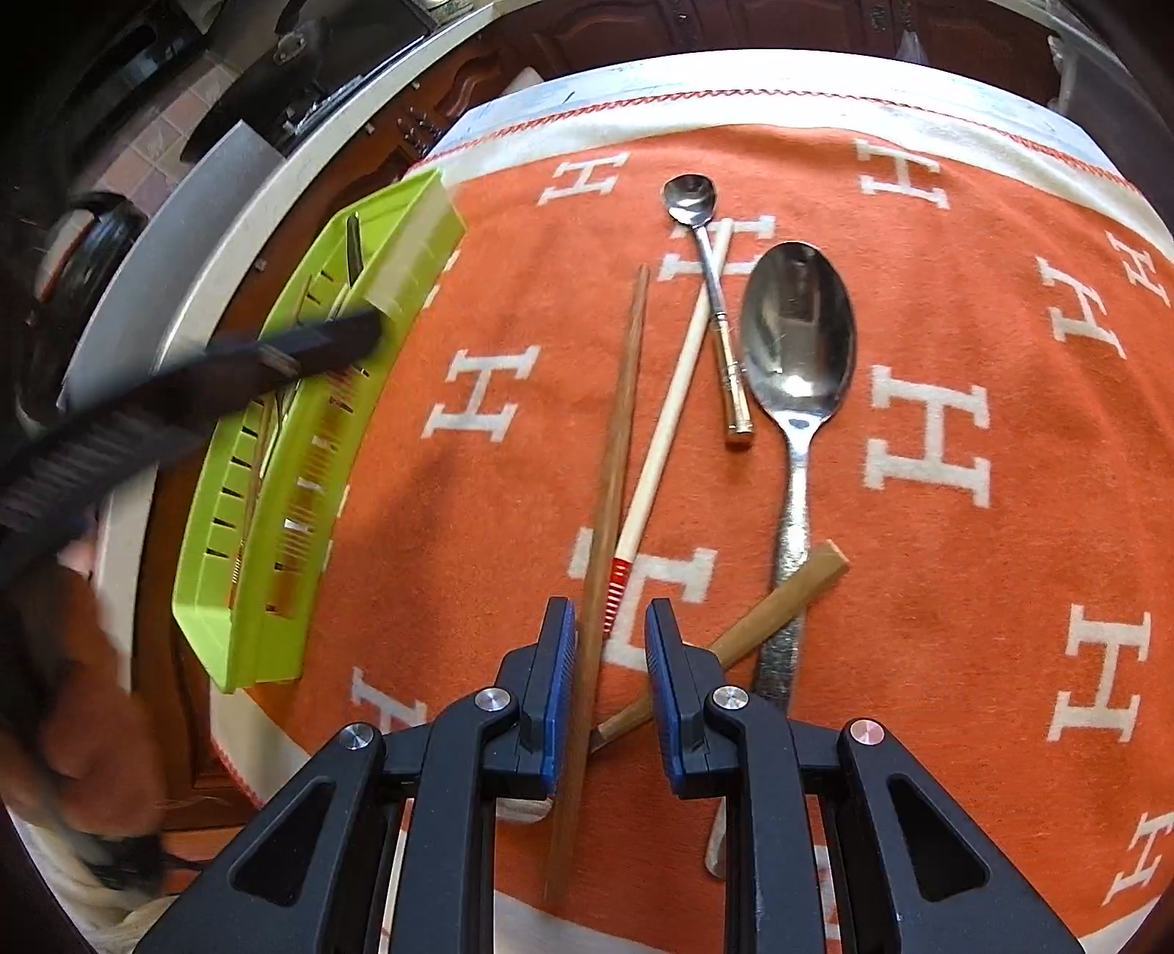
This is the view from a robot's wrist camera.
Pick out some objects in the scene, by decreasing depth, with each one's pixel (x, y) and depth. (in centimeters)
large metal spoon: [690, 199]; 17.0 cm
green plastic basket: [268, 497]; 15.7 cm
wooden stick: [607, 515]; 14.4 cm
large metal spoon: [797, 331]; 12.6 cm
wooden stick: [825, 563]; 10.7 cm

